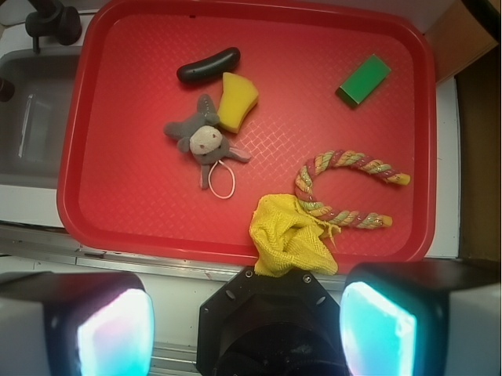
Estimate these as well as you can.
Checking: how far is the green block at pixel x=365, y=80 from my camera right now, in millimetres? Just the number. 281
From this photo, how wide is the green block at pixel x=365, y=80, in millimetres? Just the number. 28
